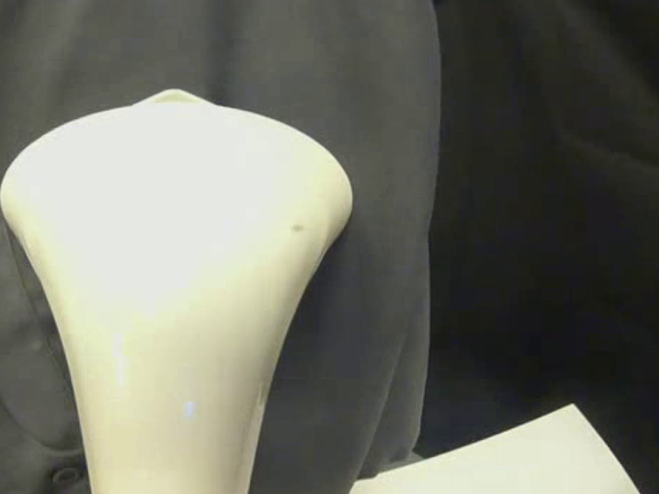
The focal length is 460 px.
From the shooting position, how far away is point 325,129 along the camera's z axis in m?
0.166

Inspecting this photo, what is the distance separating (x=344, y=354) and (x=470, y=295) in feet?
3.266

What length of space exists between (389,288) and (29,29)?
0.597ft

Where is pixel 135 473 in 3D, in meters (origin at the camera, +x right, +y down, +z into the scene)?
(-0.040, 0.057, 0.083)

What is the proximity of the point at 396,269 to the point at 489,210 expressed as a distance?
3.065ft

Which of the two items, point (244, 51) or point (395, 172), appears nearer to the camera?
point (244, 51)

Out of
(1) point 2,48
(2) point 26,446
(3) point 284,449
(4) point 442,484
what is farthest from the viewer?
(4) point 442,484

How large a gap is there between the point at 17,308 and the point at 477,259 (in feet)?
3.529

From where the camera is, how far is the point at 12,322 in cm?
13.8

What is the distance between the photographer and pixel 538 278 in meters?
0.990

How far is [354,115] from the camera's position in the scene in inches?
6.64

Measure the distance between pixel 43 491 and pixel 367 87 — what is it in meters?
0.253

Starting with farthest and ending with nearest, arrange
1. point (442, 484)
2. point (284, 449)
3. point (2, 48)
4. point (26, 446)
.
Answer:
point (442, 484), point (284, 449), point (26, 446), point (2, 48)

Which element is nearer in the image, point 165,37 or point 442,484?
point 165,37

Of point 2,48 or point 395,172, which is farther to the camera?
point 395,172

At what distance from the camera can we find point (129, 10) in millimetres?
127

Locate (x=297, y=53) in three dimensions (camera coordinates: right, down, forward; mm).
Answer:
(-5, -81, 154)

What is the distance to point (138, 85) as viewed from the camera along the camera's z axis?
0.450 ft

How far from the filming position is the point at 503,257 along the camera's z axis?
104.6cm

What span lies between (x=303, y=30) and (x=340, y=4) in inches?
0.86

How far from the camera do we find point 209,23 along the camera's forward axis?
14.1 cm

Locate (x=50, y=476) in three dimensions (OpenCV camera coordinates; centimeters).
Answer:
(-12.4, 12.2, 15.7)

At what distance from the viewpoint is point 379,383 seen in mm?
216
